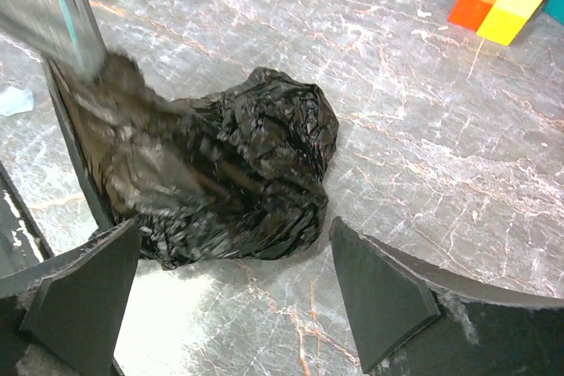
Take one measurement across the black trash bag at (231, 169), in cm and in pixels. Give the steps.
Actual span ≈ 14.1 cm
Endpoints: (82, 155), (323, 179)
Span in pixels = √((323 − 82)² + (179 − 155)²) = 242 px
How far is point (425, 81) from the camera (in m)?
0.26
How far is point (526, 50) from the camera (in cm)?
26.0
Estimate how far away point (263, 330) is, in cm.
19.8
